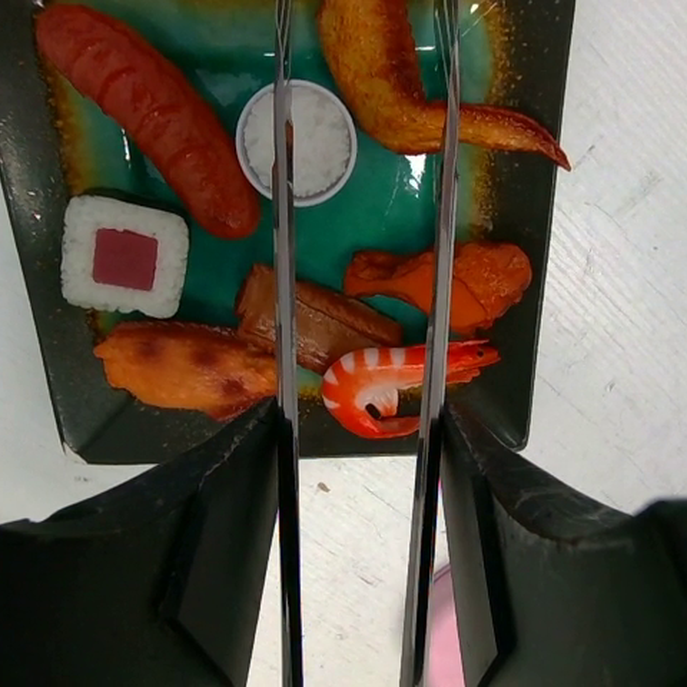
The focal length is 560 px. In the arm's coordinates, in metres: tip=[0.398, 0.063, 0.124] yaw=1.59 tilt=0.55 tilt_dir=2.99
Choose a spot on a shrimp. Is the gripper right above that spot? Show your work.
Shrimp: at (365, 379)
Spot straight below the gripper: (348, 318)
Offset right in the picture: about 0.007 m
Offset up in the picture: about -0.023 m
Picture right, in the arm's axes = (cos(yaw), sin(yaw)) = (cos(1.59), sin(1.59)) = (-0.019, 1.000)
Picture up, in the arm's axes = (-sin(yaw), cos(yaw)) = (-1.000, -0.019)
Move = offset right * picture right + offset up * picture up = 0.007 * (-0.019, 1.000) + (-0.023) * (-1.000, -0.019) = (0.023, 0.007) m
Goal = tip + move = (0.398, 0.063) + (0.023, 0.007) = (0.421, 0.070) m
Length of the move = sqrt(0.023^2 + 0.007^2) = 0.024 m
Lined up (within 0.02 m)? 0.024 >= 0.02, so no
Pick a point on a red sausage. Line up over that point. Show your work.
Red sausage: at (100, 56)
Spot straight below the gripper: (348, 318)
Offset right in the picture: about -0.078 m
Offset up in the picture: about 0.095 m
Picture right, in the arm's axes = (cos(yaw), sin(yaw)) = (cos(1.59), sin(1.59)) = (-0.019, 1.000)
Picture up, in the arm's axes = (-sin(yaw), cos(yaw)) = (-1.000, -0.019)
Move = offset right * picture right + offset up * picture up = -0.078 * (-0.019, 1.000) + 0.095 * (-1.000, -0.019) = (-0.094, -0.080) m
Goal = tip + move = (0.398, 0.063) + (-0.094, -0.080) = (0.304, -0.017) m
Length of the move = sqrt((-0.094)^2 + (-0.080)^2) = 0.123 m
Lined up before moving (within 0.02 m)? 0.123 >= 0.02, so no
